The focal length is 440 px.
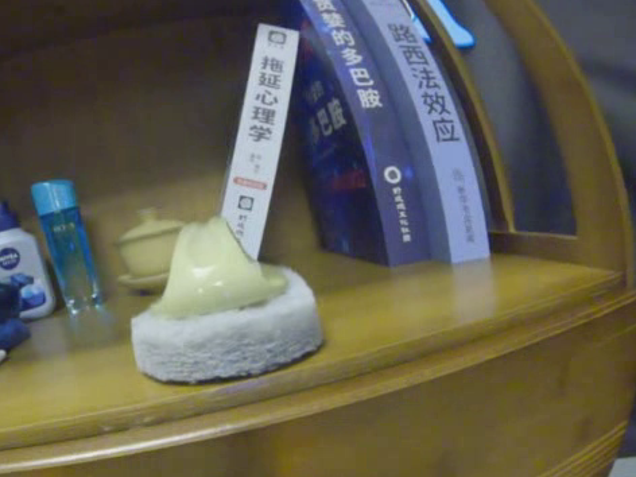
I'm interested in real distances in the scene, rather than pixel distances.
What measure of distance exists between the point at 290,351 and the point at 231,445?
4.3cm

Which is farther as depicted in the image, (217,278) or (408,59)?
(408,59)

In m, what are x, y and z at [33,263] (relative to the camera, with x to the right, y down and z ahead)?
(-0.259, 0.015, 0.348)

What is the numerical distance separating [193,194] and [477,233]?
0.302 meters

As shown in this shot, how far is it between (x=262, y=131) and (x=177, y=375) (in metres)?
0.235

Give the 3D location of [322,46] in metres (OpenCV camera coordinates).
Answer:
(0.017, -0.168, 0.308)

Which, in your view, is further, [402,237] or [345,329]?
[402,237]

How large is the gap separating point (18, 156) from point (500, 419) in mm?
503

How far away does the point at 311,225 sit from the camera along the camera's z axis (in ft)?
1.602

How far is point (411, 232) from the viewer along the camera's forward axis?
0.310 meters

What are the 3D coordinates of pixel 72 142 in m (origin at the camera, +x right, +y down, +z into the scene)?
(-0.253, -0.136, 0.425)

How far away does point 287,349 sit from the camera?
147mm

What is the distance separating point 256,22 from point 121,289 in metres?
0.417

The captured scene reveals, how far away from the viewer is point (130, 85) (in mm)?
450

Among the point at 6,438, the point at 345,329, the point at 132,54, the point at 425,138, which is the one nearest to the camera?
the point at 6,438

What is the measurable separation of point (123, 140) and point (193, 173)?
0.088 meters

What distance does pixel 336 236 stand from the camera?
16.32 inches

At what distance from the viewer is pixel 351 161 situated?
0.333 meters

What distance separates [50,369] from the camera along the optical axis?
0.558ft

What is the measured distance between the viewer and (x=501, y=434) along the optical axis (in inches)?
6.05

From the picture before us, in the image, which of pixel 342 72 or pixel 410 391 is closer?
pixel 410 391

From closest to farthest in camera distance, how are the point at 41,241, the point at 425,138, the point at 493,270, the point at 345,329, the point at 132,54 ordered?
the point at 345,329
the point at 493,270
the point at 425,138
the point at 41,241
the point at 132,54

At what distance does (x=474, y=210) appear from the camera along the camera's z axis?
0.956 feet
